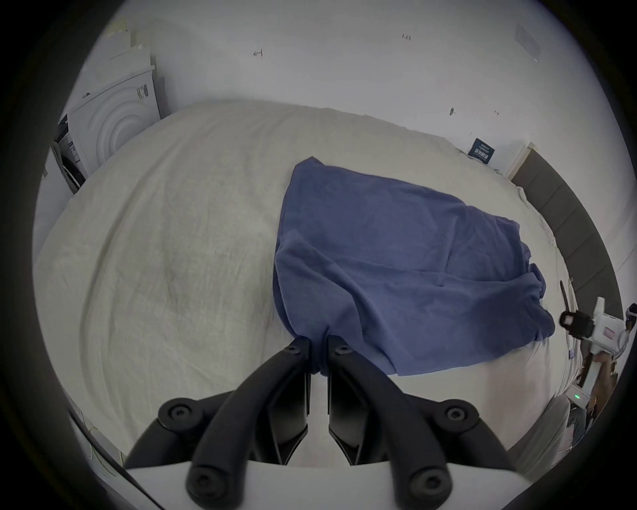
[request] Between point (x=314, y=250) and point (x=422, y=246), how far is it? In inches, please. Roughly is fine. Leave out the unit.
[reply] 7
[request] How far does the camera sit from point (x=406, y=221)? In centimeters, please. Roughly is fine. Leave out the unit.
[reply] 29
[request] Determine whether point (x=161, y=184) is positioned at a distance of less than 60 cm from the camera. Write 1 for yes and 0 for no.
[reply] 1
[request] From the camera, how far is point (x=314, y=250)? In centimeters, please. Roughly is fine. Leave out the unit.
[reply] 21
